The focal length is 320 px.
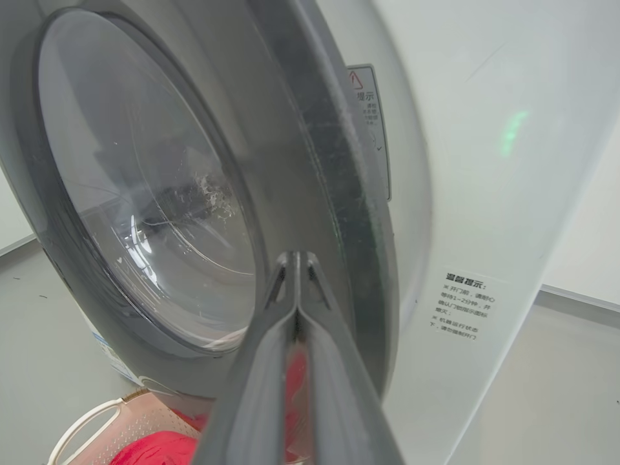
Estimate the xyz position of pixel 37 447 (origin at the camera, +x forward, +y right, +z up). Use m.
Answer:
(0.474, -0.477, -0.376)

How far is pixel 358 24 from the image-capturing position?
0.180 metres

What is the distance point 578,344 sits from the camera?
686 mm

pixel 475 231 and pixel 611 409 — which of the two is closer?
pixel 475 231

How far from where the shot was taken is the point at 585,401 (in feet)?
1.872

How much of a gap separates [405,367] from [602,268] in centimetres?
72.6

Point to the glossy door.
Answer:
(163,194)

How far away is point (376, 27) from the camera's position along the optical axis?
178 mm

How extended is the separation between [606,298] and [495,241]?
0.812 m

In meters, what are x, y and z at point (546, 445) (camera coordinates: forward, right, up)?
(0.504, 0.389, -0.349)

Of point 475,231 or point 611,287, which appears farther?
point 611,287

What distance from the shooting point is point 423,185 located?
202mm

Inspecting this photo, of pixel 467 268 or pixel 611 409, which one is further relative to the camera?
pixel 611 409

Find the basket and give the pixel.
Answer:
(91, 419)

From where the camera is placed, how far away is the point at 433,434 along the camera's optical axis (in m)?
0.273

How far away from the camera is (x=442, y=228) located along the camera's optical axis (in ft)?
0.674

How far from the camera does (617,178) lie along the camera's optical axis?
63.2 centimetres

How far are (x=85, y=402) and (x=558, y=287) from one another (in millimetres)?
1072

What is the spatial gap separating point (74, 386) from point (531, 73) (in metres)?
0.820

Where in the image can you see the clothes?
(156, 448)
